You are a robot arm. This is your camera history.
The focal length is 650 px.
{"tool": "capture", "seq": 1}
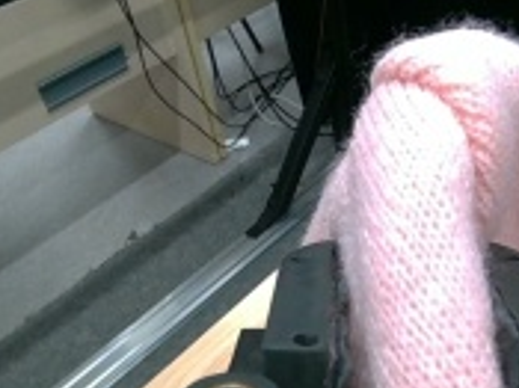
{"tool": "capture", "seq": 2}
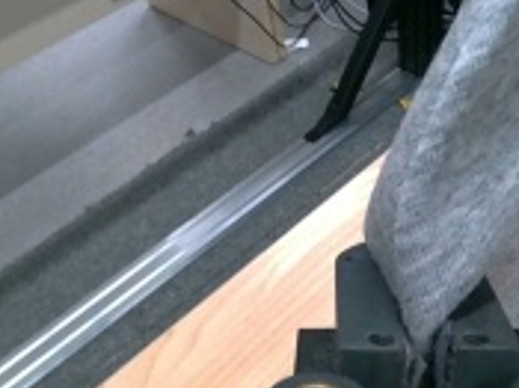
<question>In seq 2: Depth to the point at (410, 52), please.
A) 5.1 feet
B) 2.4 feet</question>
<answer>A) 5.1 feet</answer>
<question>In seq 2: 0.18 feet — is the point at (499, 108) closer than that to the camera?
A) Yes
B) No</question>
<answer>B) No</answer>
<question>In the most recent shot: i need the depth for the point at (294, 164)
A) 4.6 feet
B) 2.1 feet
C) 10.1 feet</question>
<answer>A) 4.6 feet</answer>
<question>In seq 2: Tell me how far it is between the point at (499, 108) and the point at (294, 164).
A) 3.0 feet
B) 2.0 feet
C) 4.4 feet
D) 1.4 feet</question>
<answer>C) 4.4 feet</answer>
